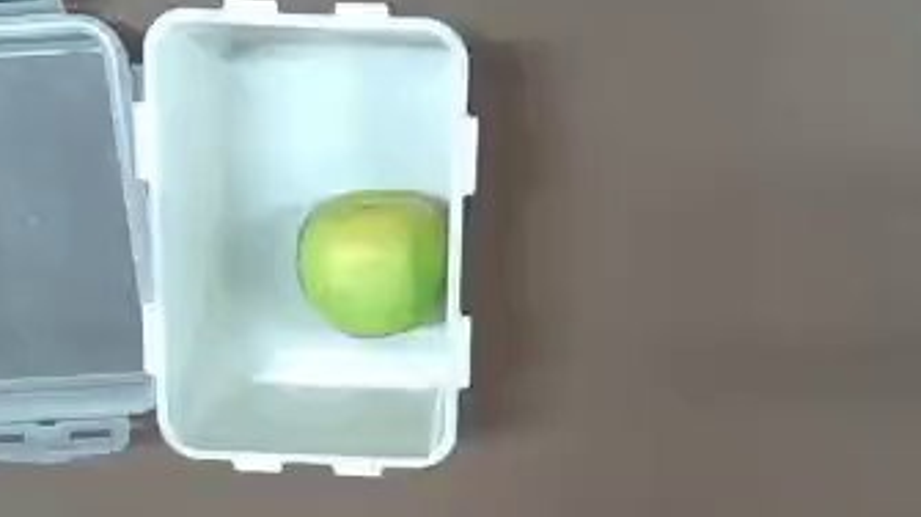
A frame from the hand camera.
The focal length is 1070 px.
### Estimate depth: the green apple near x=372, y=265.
511 millimetres.

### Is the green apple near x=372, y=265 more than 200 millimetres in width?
No.

